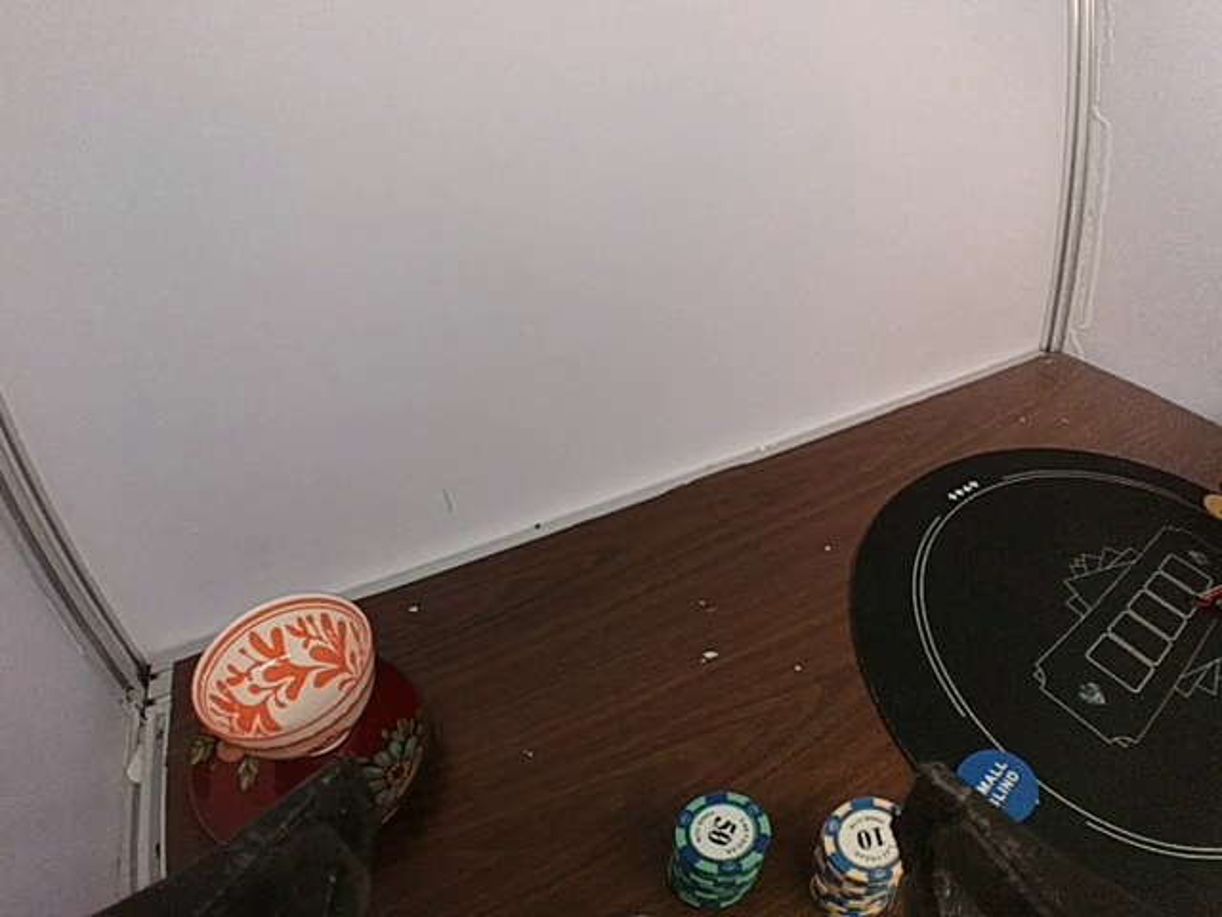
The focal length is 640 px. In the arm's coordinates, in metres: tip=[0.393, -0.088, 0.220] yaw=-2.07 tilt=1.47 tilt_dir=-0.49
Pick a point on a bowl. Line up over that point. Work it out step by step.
Bowl: at (289, 698)
Spot straight below the gripper: below the picture
Error right in the picture ~ -0.227 m
Error up in the picture ~ 0.170 m
Picture right, in the arm's axes = (cos(yaw), sin(yaw)) = (cos(-2.07), sin(-2.07)) = (-0.479, -0.878)
Picture up, in the arm's axes = (-sin(yaw), cos(yaw)) = (0.878, -0.479)
Move = error right * picture right + error up * picture up = -0.227 * (-0.479, -0.878) + 0.170 * (0.878, -0.479) = (0.258, 0.118) m
New position = tip + move = (0.393, -0.088) + (0.258, 0.118) = (0.651, 0.030) m
Distance to move = sqrt(0.258**2 + 0.118**2) = 0.284 m
Already lined up (within 0.02 m)? 0.284 >= 0.02, so no
